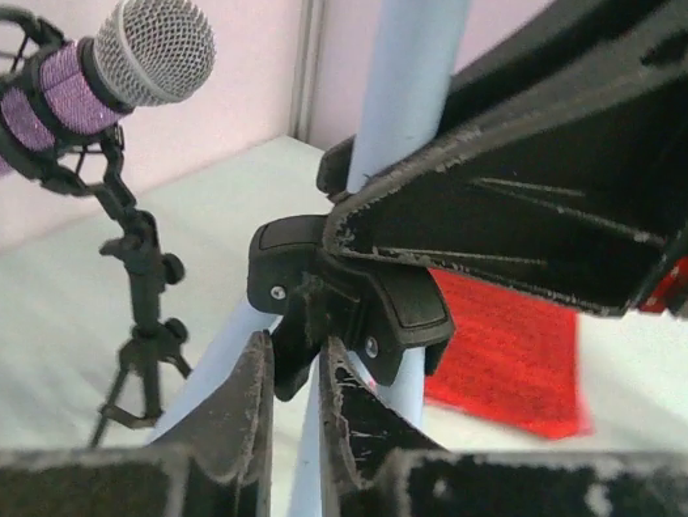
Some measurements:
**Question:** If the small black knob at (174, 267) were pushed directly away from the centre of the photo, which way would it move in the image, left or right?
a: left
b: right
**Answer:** a

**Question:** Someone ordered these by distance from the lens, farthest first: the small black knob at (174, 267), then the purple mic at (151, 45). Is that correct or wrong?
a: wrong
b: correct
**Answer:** b

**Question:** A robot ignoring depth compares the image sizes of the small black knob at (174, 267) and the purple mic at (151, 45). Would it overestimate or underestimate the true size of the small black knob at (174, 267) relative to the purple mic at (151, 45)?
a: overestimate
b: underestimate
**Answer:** b

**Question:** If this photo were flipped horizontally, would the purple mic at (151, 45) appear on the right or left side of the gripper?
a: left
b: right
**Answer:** b

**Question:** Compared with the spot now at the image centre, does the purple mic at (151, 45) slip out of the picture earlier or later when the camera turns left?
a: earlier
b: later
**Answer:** b

